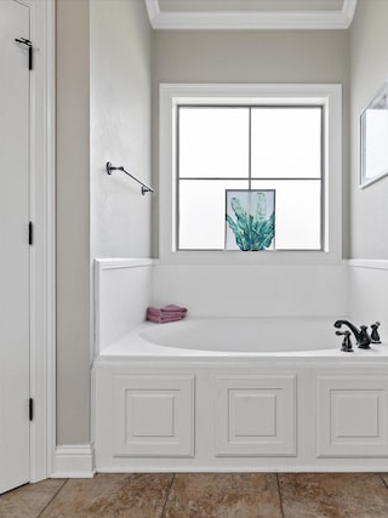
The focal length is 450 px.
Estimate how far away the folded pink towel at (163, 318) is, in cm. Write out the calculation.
Edge pixels: (145, 320), (185, 317)
Actual size ~ 25.3 cm
Size in the image = sqrt((185 - 145)**2 + (320 - 317)**2) = 40 px
Distance = focal length * actual size / size in the image = 450 * 25.3 / 40 = 284.6 cm
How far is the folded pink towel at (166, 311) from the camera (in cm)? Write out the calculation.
Edge pixels: (145, 313), (187, 311)
Actual size ~ 27.0 cm
Size in the image = sqrt((187 - 145)**2 + (313 - 311)**2) = 42 px
Distance = focal length * actual size / size in the image = 450 * 27.0 / 42 = 289.3 cm
